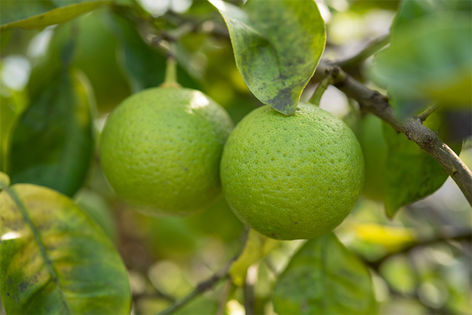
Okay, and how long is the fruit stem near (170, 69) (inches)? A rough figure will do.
Roughly 1in

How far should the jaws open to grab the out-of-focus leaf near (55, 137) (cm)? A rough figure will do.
Roughly 4cm

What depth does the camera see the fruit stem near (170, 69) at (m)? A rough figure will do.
Roughly 0.31m

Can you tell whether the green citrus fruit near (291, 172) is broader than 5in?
No

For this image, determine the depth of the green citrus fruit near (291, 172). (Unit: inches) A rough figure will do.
Roughly 9in

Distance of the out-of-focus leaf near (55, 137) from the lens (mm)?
Roughly 329mm

